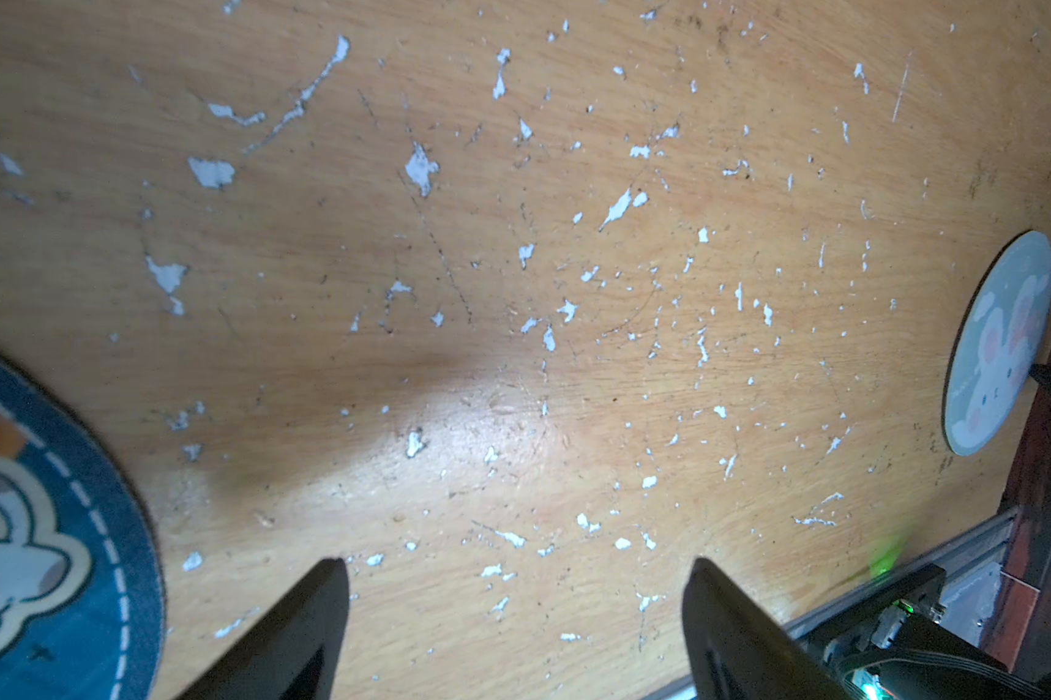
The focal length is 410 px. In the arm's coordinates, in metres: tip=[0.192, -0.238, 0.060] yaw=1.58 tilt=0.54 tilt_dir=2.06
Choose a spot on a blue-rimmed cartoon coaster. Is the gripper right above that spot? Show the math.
Blue-rimmed cartoon coaster: at (33, 578)
Spot straight below the gripper: (427, 472)
Offset right in the image ≈ -0.095 m
Offset up in the image ≈ -0.001 m
Image right, in the arm's axes = (cos(yaw), sin(yaw)) = (cos(1.58), sin(1.58)) = (-0.009, 1.000)
Image up, in the arm's axes = (-sin(yaw), cos(yaw)) = (-1.000, -0.009)
Move = offset right × image right + offset up × image up = -0.095 × (-0.009, 1.000) + (-0.001) × (-1.000, -0.009) = (0.002, -0.095) m
Goal = tip + move = (0.192, -0.238) + (0.002, -0.095) = (0.194, -0.333) m
Length of the move = √(0.002² + (-0.095)²) = 0.095 m
Lined up (within 0.02 m)? 0.095 ≥ 0.02, so no
